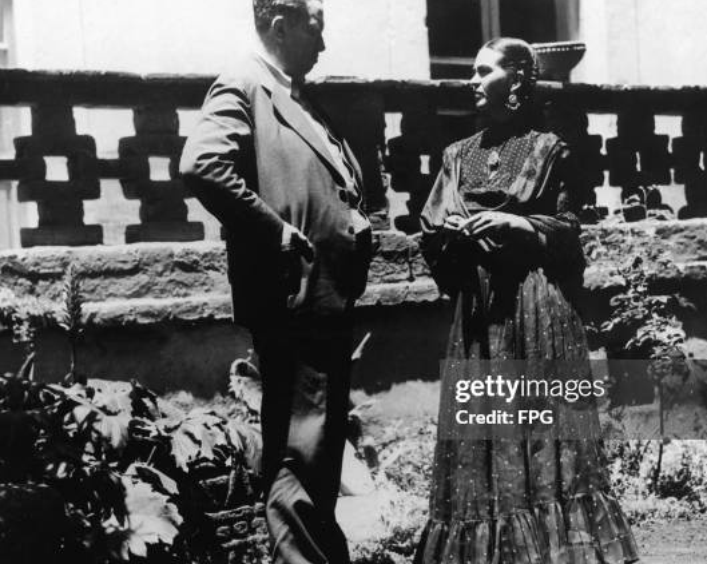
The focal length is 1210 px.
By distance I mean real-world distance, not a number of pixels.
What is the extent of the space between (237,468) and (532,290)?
1.16 meters

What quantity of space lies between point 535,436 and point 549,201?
0.76 metres

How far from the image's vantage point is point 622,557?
145 inches

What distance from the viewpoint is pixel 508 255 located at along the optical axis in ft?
12.7

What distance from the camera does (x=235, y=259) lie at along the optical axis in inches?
136

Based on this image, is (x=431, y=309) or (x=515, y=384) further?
(x=431, y=309)

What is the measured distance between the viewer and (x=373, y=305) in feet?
15.4

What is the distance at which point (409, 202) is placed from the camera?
4.82 m

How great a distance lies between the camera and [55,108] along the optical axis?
446 centimetres

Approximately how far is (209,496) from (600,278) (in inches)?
76.4

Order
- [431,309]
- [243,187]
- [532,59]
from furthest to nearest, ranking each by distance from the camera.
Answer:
[431,309] → [532,59] → [243,187]

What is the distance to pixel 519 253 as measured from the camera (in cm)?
387

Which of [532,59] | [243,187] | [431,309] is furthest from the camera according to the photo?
[431,309]

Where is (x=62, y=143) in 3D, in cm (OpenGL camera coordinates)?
(-107, 51, -447)

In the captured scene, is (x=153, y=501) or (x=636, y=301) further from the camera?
(x=636, y=301)

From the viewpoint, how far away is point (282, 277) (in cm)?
340

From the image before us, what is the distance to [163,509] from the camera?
376cm

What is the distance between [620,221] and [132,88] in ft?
6.89

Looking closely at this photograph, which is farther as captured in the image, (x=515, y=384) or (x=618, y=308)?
(x=618, y=308)

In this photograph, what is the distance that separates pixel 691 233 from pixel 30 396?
9.46 ft

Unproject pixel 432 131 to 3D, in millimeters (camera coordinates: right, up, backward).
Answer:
(318, 607, -4877)

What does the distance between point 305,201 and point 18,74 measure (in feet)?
4.98

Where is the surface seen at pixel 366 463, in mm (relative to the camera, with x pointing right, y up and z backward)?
(50, -676, -4502)
